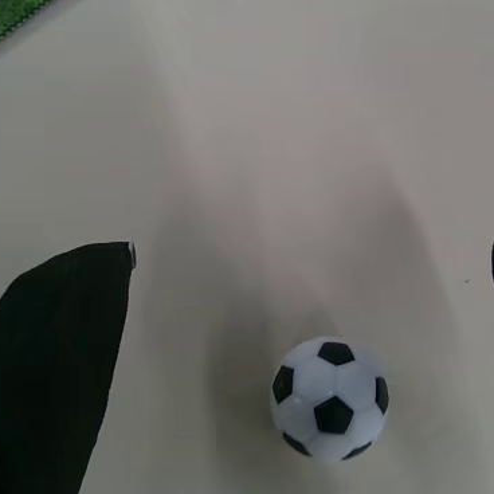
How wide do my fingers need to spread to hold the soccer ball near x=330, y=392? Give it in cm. 2.4
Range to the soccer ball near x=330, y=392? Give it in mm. 108
